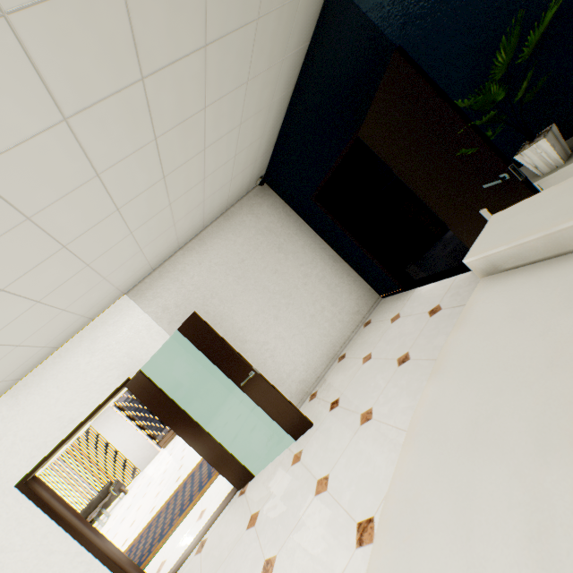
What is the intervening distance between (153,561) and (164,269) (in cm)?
437

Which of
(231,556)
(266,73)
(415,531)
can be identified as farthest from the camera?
(231,556)

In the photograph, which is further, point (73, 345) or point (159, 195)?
point (73, 345)

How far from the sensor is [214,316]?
14.2 feet

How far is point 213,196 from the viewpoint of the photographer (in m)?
3.87

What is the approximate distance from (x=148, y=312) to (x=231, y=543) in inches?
115

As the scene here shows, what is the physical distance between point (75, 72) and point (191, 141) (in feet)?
3.88

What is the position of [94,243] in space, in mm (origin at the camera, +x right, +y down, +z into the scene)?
(-1716, -380, 2561)

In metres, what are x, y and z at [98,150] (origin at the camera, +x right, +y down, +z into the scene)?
(-1.20, -0.87, 1.83)

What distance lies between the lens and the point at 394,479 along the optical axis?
2.10 ft

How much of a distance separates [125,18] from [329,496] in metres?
3.45

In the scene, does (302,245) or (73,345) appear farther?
(302,245)

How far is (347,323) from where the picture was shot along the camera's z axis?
489cm

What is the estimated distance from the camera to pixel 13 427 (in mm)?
3398

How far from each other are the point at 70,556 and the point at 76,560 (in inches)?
3.2

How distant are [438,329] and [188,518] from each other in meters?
4.69

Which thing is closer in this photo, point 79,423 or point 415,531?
point 415,531

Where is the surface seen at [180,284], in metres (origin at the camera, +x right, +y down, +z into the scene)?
(-1.59, -0.03, 4.29)

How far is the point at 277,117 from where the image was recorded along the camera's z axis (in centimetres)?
357

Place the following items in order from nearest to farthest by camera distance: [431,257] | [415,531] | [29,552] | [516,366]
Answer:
[415,531]
[516,366]
[29,552]
[431,257]

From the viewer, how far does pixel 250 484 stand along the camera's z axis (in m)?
3.73

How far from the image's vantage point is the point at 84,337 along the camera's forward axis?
380 centimetres

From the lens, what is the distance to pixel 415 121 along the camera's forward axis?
7.00ft
